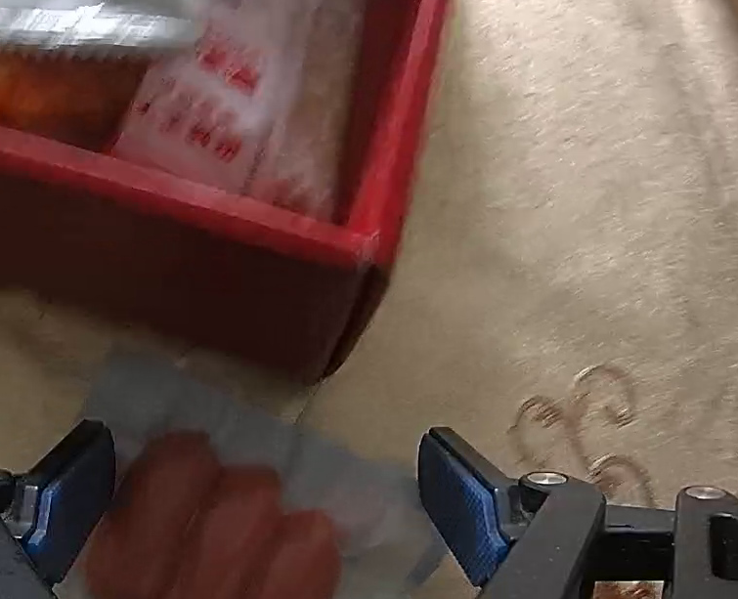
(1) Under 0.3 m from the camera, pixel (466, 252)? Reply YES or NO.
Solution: YES.
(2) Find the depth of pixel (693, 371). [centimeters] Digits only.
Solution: 18.9
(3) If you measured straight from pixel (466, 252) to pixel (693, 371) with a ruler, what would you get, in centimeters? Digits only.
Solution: 7.3
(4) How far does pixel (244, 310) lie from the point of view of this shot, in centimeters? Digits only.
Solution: 13.6
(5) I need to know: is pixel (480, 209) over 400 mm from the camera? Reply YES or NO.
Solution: NO.
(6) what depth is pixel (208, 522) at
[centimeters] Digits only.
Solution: 14.3
